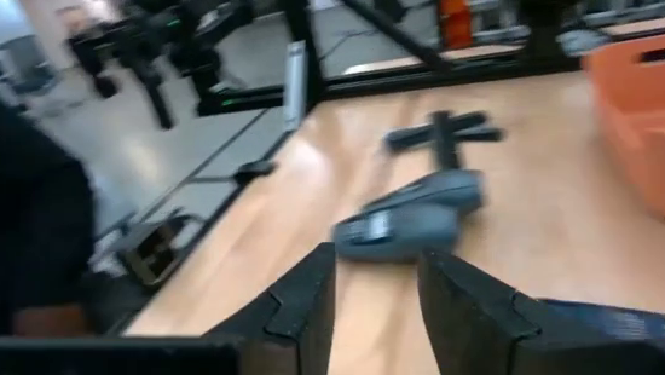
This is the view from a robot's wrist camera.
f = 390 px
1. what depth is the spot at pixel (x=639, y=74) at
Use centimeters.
The depth is 37.6 cm.
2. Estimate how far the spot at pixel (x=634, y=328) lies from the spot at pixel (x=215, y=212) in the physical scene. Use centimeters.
About 38.8 cm apart.
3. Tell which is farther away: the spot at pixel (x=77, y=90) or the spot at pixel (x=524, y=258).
The spot at pixel (x=77, y=90) is the farther one.
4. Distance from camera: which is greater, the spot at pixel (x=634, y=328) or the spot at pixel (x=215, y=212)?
Farther: the spot at pixel (x=215, y=212)
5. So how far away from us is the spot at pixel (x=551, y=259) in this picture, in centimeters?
Roughly 27.6 cm.
